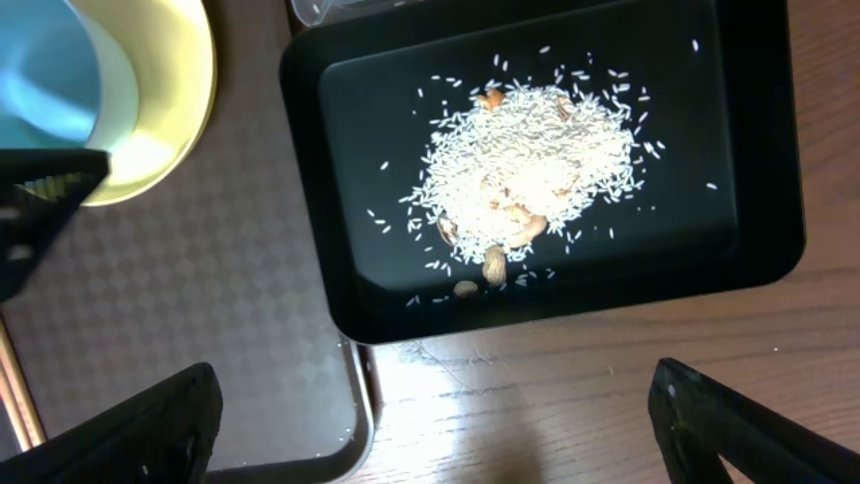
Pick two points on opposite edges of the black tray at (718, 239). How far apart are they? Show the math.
True size ≈ 27.7 cm
Edges: (303, 187), (792, 114)
Apparent size = √((792 - 303)² + (187 - 114)²) = 494 px
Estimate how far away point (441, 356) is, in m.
0.304
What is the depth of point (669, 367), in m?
0.085
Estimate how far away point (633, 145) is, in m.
0.271
